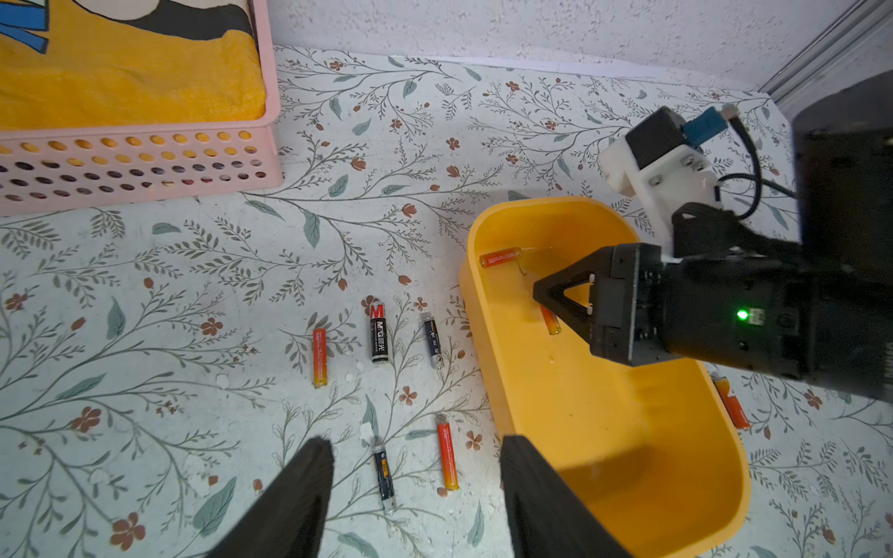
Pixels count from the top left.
Would the hand remain short of the thin orange battery at pixel [494, 258] following a 100 millimeters forward move along its axis?
yes
Looking at the image, is the thin orange battery at pixel [494, 258] situated on the gripper's left or right?
right
